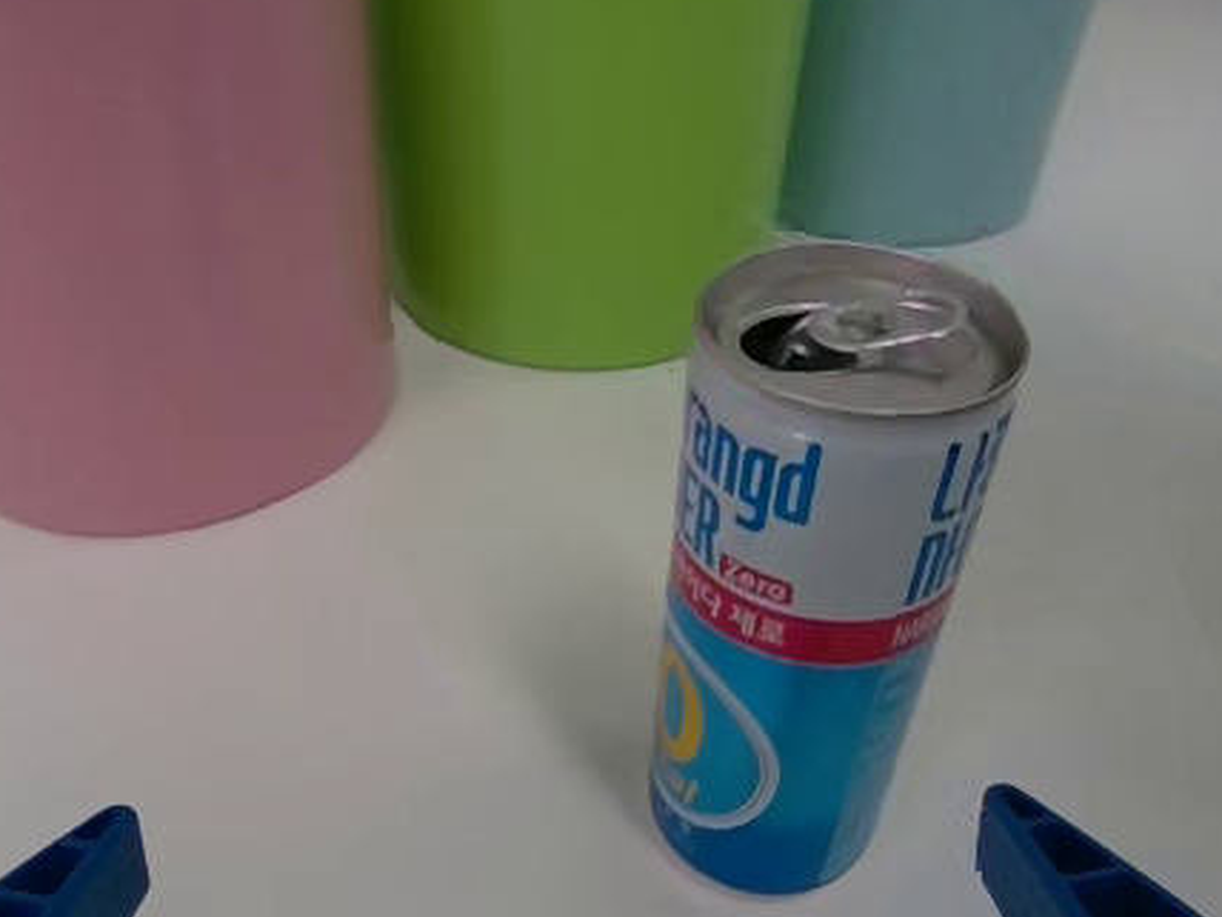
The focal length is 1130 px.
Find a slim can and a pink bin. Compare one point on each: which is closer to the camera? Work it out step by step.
Slim can: at (823, 564), depth ~ 18.0 cm
Pink bin: at (121, 49), depth ~ 24.5 cm
Compare the depths: 18.0 < 24.5
Answer: slim can
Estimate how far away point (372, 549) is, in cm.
32.9
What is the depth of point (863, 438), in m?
0.165
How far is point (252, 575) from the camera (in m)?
0.320
